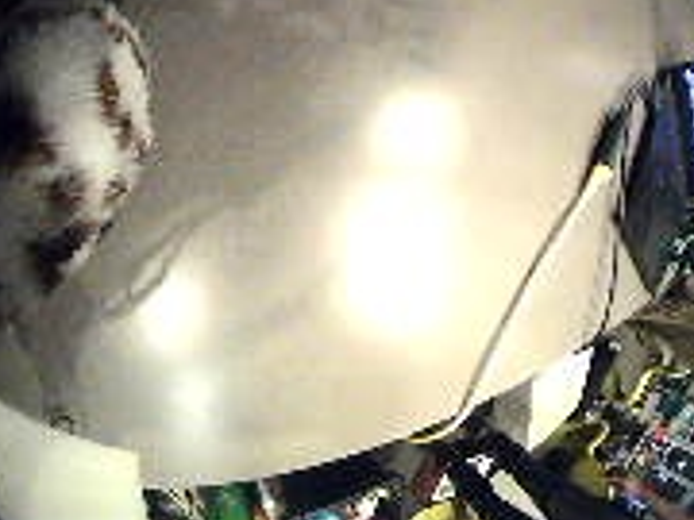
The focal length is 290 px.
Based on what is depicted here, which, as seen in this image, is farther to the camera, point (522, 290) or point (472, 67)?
point (522, 290)

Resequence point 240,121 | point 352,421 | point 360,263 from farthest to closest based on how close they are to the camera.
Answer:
point 352,421
point 360,263
point 240,121

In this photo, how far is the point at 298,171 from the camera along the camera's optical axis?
11.8 cm

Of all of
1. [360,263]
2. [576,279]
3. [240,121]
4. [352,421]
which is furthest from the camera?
[576,279]

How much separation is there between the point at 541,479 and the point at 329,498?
0.746m

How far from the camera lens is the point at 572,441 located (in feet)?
5.428

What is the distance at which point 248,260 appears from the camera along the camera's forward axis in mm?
123

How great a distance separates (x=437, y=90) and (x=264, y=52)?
8.1cm

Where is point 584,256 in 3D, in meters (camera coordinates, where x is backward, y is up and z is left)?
(-0.213, 0.001, -0.221)

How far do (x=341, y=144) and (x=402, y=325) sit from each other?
100 millimetres

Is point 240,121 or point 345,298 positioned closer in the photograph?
point 240,121

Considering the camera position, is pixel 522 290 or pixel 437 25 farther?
pixel 522 290

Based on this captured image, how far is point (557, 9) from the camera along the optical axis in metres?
0.123

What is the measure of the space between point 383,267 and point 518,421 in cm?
145.6

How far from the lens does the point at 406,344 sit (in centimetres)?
16.5

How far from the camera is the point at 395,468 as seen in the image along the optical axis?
3.933 ft

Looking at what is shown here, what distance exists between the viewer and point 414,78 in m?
0.118

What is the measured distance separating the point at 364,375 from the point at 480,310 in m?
0.087

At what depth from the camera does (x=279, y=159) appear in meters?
0.114

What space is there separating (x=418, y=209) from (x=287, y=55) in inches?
3.59

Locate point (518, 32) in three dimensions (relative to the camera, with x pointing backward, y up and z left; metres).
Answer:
(-0.123, 0.141, -0.093)

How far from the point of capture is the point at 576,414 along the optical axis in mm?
1704

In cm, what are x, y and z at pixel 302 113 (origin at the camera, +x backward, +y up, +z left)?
(-11.1, 5.7, 2.0)
